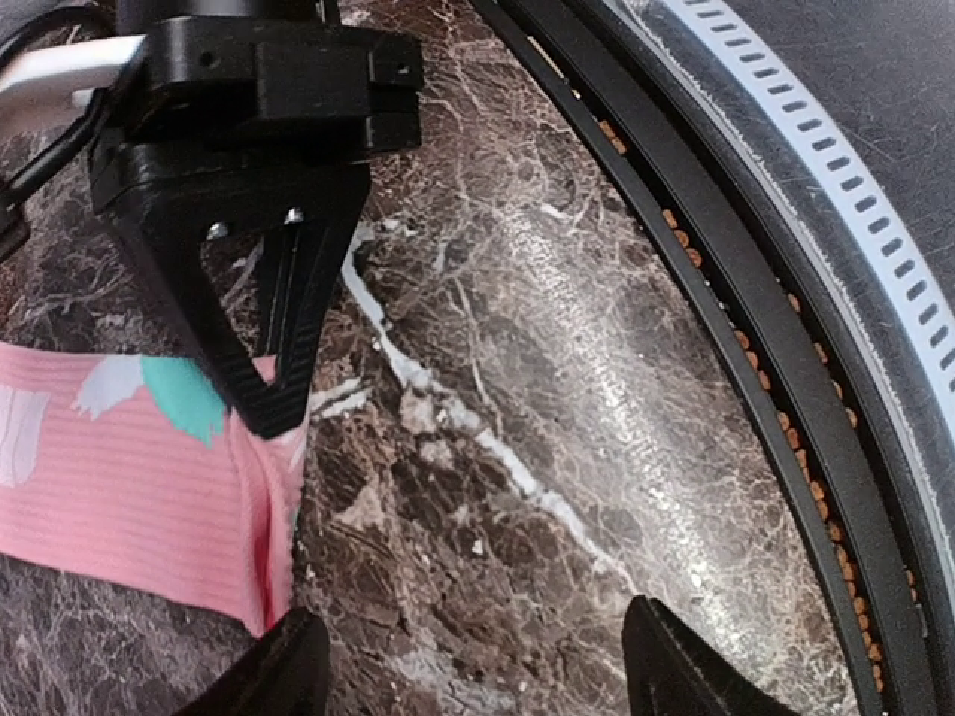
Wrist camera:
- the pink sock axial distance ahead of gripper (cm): 5
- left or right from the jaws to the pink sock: left
